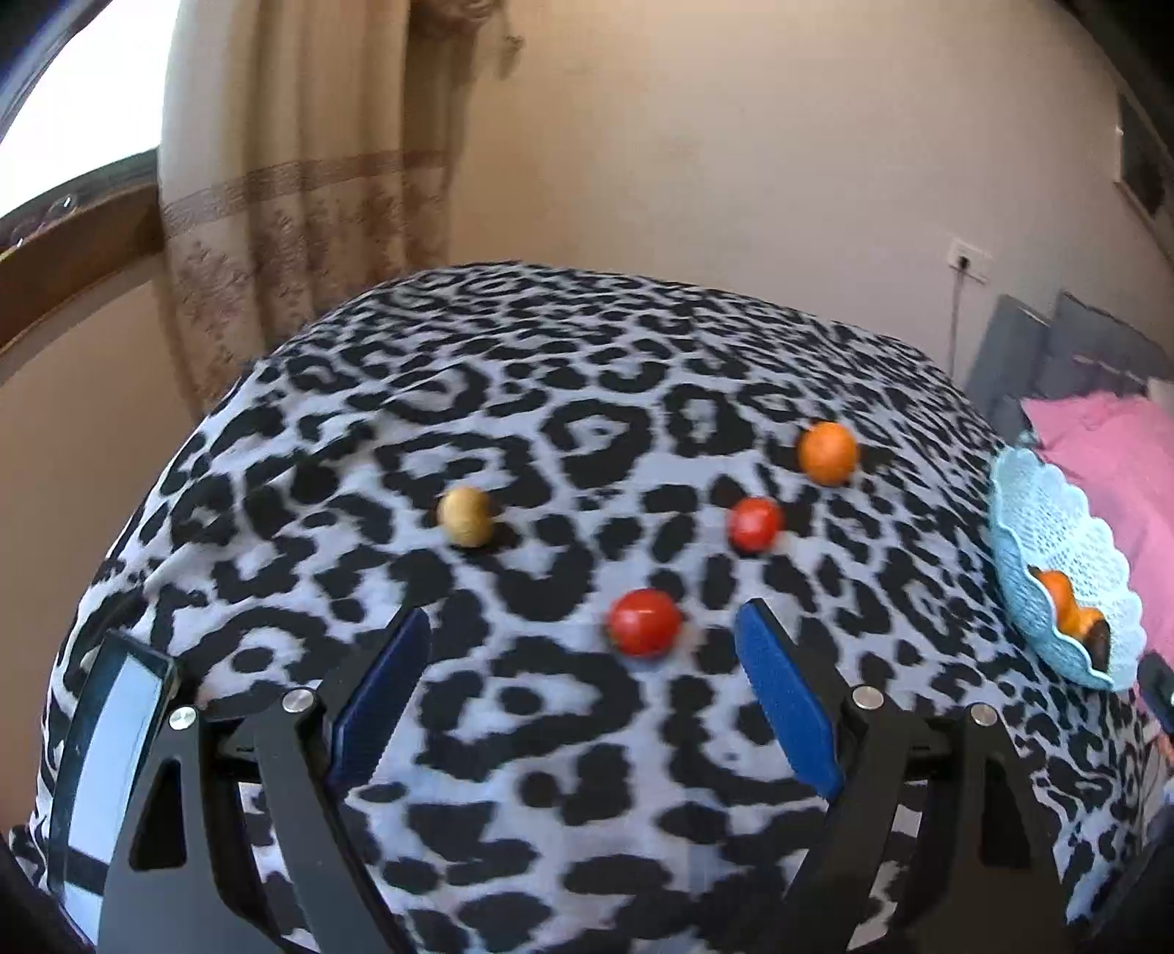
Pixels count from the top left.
Q: If a crop box centered on the smaller orange at <829, 452> were slid until it was centered on the smaller red tomato at <646, 617>, would it slide right or left?
A: left
Q: If the smaller orange at <829, 452> were pushed toward the left edge of the photo, would it get horizontally farther from the smaller red tomato at <646, 617>?
A: no
Q: Turn the image a quarter turn counterclockwise. Which of the smaller orange at <829, 452> or the smaller red tomato at <646, 617> would then be further left?
A: the smaller orange
